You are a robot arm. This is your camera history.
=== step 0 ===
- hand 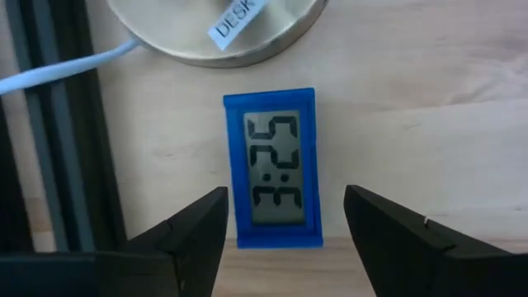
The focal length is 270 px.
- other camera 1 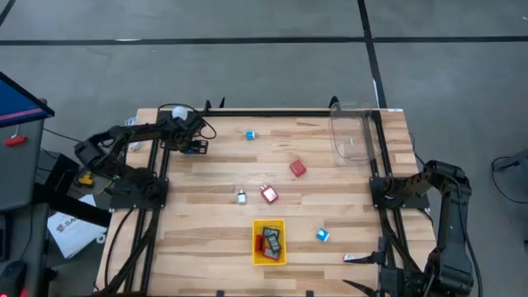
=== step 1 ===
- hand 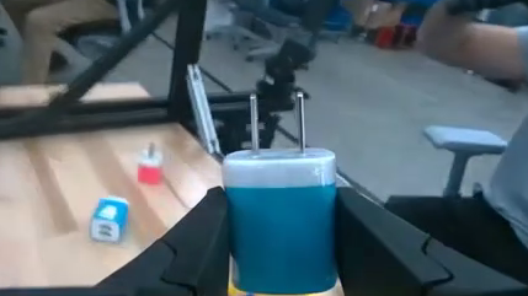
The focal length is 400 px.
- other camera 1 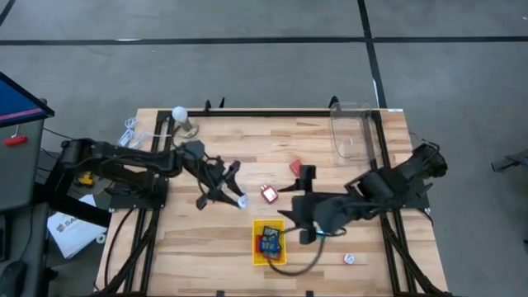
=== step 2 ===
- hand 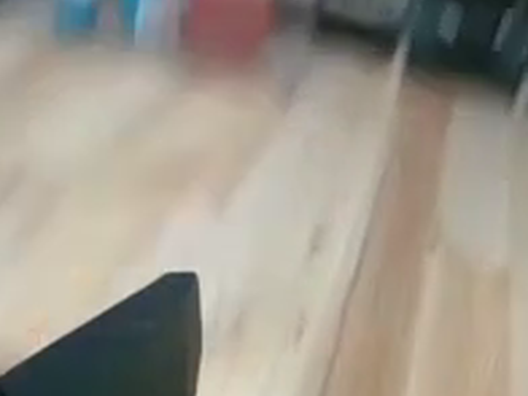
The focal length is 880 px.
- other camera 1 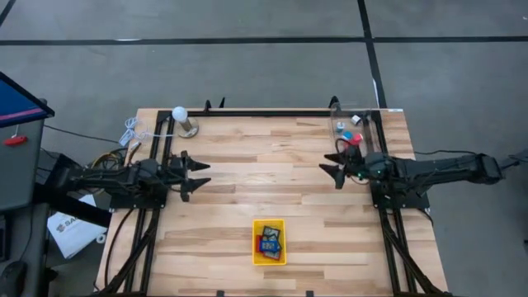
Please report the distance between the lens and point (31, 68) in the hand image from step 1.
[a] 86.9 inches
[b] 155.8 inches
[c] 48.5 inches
a
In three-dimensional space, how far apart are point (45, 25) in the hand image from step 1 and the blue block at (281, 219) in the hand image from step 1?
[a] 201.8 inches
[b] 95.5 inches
b
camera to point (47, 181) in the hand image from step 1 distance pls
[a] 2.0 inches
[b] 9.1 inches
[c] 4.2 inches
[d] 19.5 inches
d
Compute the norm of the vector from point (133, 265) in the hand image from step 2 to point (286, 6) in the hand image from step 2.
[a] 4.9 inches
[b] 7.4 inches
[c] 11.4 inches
c
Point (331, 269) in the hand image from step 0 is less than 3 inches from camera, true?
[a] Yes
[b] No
b
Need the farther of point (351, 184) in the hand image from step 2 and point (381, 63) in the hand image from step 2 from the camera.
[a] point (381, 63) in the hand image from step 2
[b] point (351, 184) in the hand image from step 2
a
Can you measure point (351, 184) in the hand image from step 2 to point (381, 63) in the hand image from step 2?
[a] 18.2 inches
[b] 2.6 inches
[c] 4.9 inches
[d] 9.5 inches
d
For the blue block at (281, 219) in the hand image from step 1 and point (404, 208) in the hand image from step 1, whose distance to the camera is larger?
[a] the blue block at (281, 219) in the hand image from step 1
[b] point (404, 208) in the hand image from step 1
b
